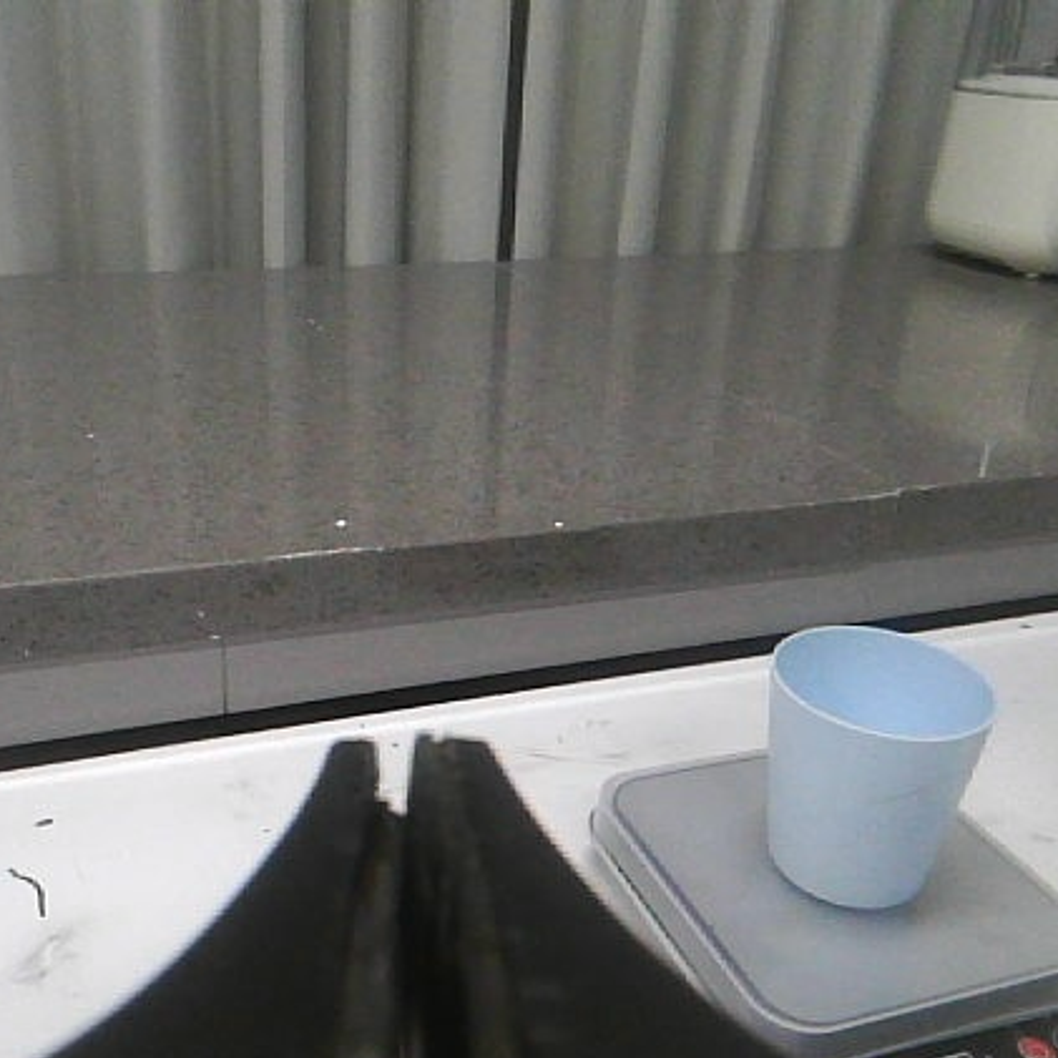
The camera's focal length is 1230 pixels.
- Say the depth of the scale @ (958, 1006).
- It's about 0.421 m away.
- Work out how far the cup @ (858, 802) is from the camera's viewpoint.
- Approximately 0.425 m.
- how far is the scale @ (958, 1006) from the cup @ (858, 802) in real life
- About 0.075 m.
